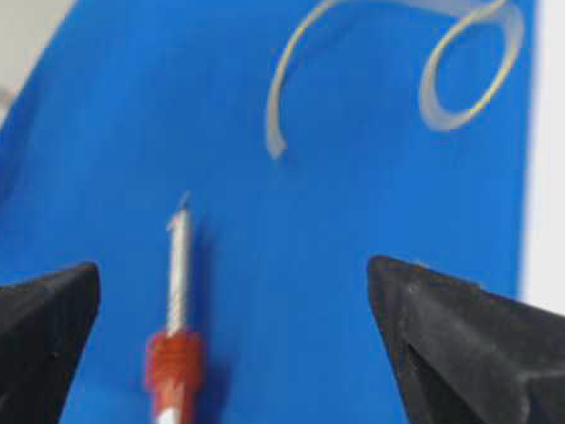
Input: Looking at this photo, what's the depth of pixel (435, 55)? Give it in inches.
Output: about 19.4 inches
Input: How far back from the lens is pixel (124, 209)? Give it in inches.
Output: about 17.1 inches
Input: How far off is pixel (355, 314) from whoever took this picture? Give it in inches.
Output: about 15.2 inches
